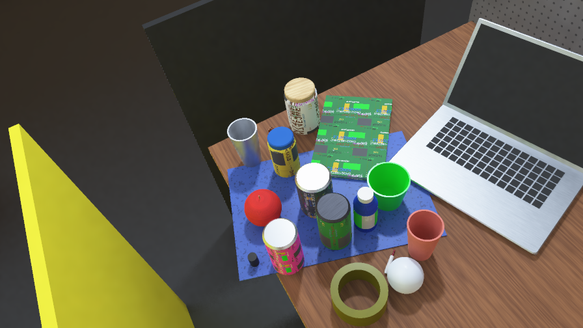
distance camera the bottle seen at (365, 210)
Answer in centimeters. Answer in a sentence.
I'd say 87.6 cm.
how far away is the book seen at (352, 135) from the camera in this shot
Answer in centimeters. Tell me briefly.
Maybe 108.5 cm.
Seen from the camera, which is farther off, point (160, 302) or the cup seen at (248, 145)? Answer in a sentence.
The more distant is point (160, 302).
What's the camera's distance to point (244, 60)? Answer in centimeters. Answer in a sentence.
It's about 129.1 cm away.
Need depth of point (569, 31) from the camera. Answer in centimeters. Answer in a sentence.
The camera is 102.4 cm from point (569, 31).
